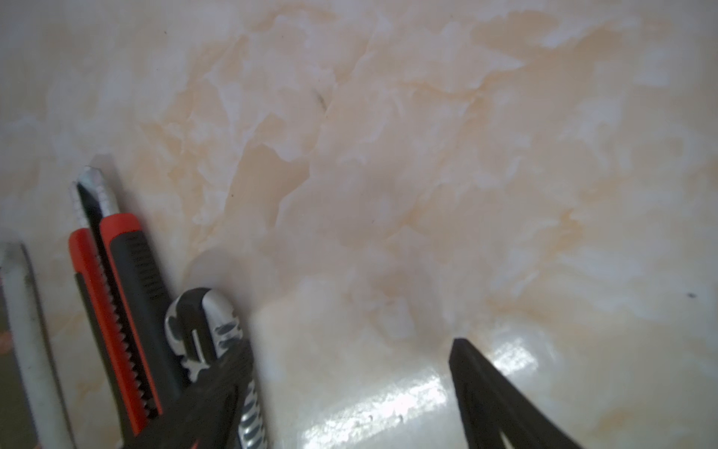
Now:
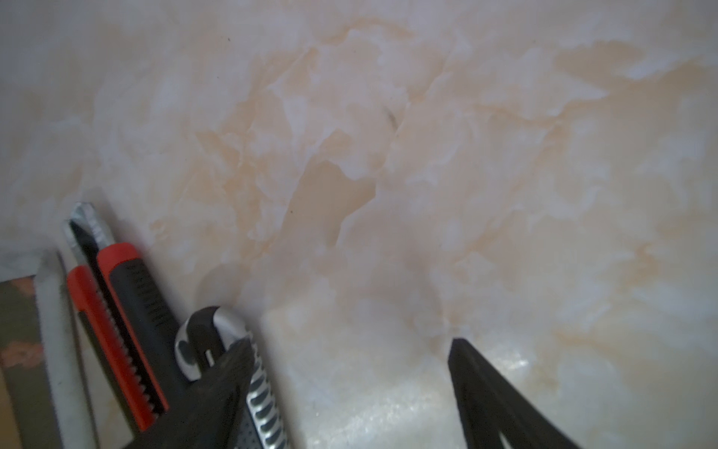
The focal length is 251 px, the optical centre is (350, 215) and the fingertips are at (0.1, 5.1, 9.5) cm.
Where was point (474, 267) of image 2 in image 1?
[407, 241]
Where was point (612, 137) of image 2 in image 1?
[532, 107]
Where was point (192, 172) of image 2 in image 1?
[139, 162]
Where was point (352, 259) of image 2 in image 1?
[291, 239]
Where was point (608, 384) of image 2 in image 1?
[541, 349]
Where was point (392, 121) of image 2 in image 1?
[321, 103]
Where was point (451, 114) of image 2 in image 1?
[376, 92]
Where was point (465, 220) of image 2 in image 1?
[395, 196]
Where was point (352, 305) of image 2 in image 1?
[294, 283]
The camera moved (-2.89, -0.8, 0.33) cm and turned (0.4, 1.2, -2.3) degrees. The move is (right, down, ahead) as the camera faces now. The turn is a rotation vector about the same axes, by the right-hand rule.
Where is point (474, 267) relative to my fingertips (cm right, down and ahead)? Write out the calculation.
Same point in image 1: (407, 241)
Lens distortion: small
Without the rotation = (407, 241) rotated by (-0.4, -1.2, 2.3) degrees = (400, 245)
Parallax in x = 400 − 474 = -74 px
Pixels from centre = 400 − 350 = 50 px
Depth = (focal length × move right − pixels from centre × move ahead) ÷ parallax = (251 × (-2.89) − 50 × 0.33) ÷ (-74) = (-725.39 − 16.5) ÷ (-74) = -741.89 ÷ (-74) = 10.0 cm
Right of the camera ≈ 4.9 cm
Down from the camera ≈ 1.9 cm
From the fingertips = (right, down, depth) − fingertips = (4.9, 1.9, 10.0) − (0.1, 5.1, 9.5) = (4.8, -3.2, 0.5) cm
If I closed now, would that point be between the fingertips? no
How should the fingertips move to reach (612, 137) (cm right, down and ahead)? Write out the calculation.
Same point in image 1: (532, 107)
Lens distortion: small
Without the rotation = (532, 107) rotated by (-0.4, -1.2, 2.3) degrees = (528, 118)
Parallax in x = 528 − 612 = -84 px
Pixels from centre = 528 − 350 = 178 px
Depth = (focal length × move right − pixels from centre × move ahead) ÷ parallax = (251 × (-2.89) − 178 × 0.33) ÷ (-84) = (-725.39 − 58.74) ÷ (-84) = -784.13 ÷ (-84) = 9.3 cm
Right of the camera ≈ 9.8 cm
Down from the camera ≈ -2.7 cm
From the fingertips = (right, down, depth) − fingertips = (9.8, -2.7, 9.3) − (0.1, 5.1, 9.5) = (9.7, -7.8, -0.2) cm
If I closed now, would that point be between the fingertips? no
